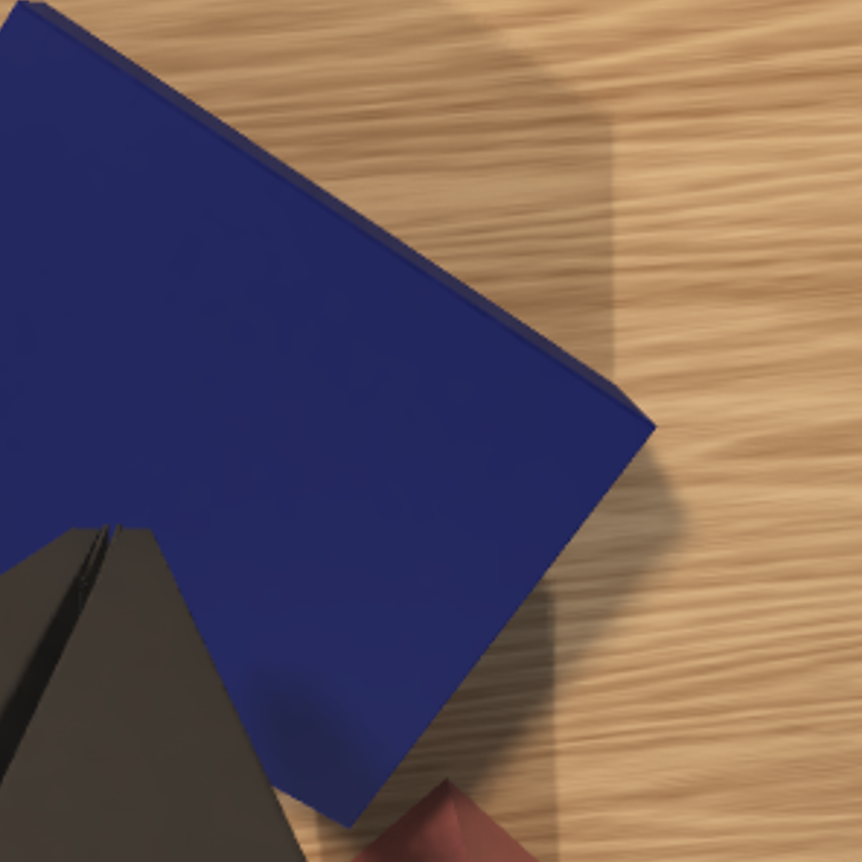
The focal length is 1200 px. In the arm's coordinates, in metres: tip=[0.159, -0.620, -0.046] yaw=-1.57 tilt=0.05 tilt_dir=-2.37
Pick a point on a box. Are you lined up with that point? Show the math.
Box: at (193, 403)
Going straight down, the gripper lands at: (138, 448)
Gap right in the image ≈ 0.009 m
Gap up in the image ≈ 0.008 m
Image right, in the arm's axes = (cos(yaw), sin(yaw)) = (cos(-1.57), sin(-1.57)) = (0.001, -1.000)
Image up, in the arm's axes = (-sin(yaw), cos(yaw)) = (1.000, 0.001)
Move = gap right × image right + gap up × image up = 0.009 × (0.001, -1.000) + 0.008 × (1.000, 0.001) = (0.008, -0.009) m
New position = tip + move = (0.159, -0.620) + (0.008, -0.009) = (0.167, -0.629) m
Distance to move = √(0.008² + (-0.009)²) = 0.012 m
Lined up (within 0.02 m)? 0.012 < 0.02, so yes
